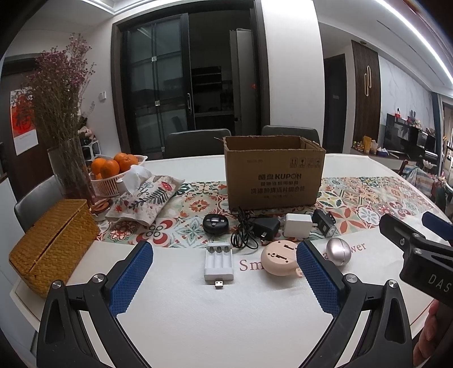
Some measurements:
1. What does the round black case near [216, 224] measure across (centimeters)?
5.5
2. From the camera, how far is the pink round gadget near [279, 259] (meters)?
0.244
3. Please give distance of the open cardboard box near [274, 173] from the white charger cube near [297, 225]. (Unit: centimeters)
12.3
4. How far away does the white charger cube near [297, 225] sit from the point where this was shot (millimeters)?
310
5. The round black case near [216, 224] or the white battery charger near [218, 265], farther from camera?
round black case
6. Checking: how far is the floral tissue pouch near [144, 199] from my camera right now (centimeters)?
38.0
